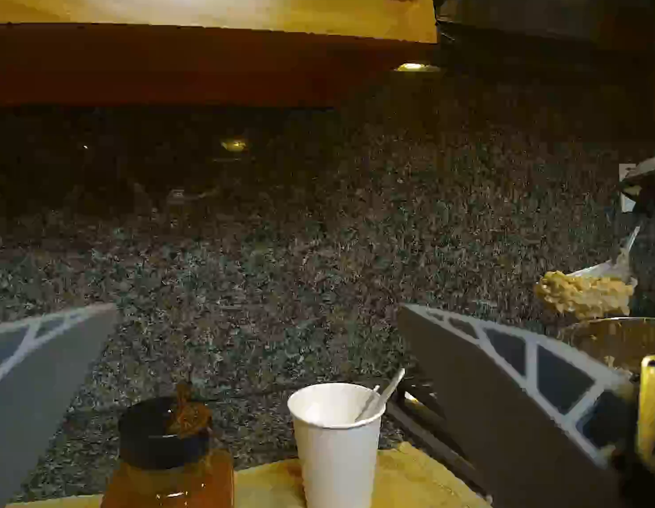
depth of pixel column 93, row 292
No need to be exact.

58 cm

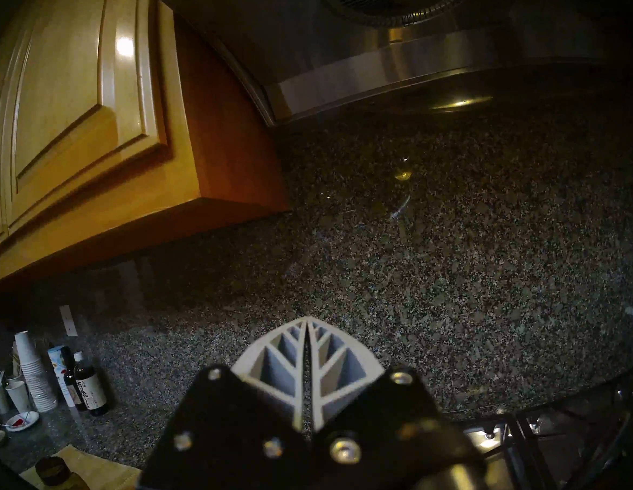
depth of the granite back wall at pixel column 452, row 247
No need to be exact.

45 cm

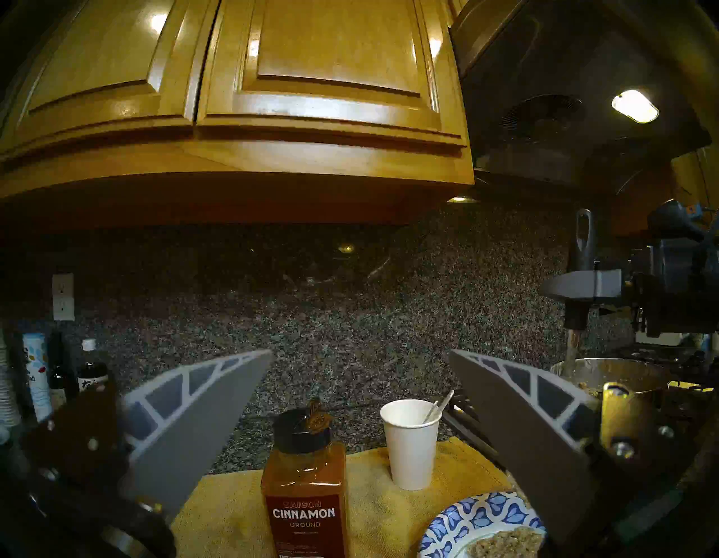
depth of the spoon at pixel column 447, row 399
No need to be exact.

37 cm

